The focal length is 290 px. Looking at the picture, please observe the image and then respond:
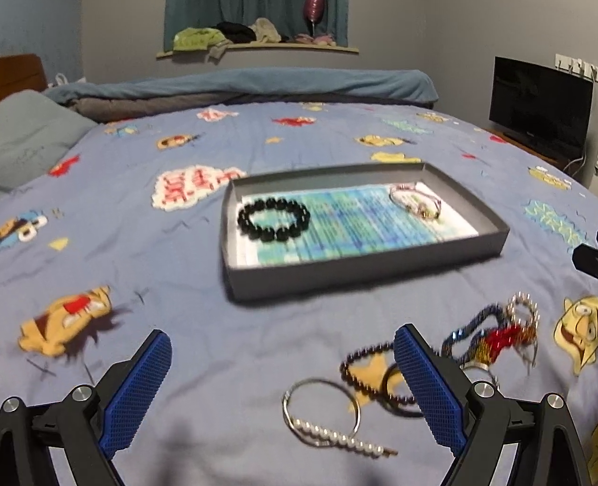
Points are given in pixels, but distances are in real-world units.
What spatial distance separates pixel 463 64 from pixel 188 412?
250.4 centimetres

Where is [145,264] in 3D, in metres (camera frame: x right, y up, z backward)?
(-0.156, -0.021, -0.268)

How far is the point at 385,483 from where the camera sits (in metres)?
0.117

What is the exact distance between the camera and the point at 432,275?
0.830 feet

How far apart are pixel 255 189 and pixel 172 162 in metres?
0.248

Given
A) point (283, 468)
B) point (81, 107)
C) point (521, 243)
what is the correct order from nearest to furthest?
1. point (283, 468)
2. point (521, 243)
3. point (81, 107)

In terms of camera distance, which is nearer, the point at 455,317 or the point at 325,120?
the point at 455,317

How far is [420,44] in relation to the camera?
6.744 ft

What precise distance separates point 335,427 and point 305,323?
84 mm

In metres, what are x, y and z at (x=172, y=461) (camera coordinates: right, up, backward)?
(-0.069, -0.121, -0.117)

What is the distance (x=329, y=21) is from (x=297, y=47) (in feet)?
1.584

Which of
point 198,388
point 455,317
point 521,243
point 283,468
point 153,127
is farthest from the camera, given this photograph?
point 153,127

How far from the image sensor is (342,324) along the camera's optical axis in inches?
8.33

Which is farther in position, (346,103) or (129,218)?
(346,103)

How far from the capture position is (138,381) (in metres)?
0.075

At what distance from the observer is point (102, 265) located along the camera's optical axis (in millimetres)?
261

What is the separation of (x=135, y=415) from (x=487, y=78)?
7.548ft

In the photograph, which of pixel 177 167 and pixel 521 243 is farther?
pixel 177 167

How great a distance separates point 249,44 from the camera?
6.176ft

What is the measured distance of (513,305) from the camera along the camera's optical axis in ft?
0.667

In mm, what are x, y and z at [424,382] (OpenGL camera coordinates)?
(42, -45, -82)

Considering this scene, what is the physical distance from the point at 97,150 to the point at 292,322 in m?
0.718

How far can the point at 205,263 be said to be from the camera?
273 millimetres
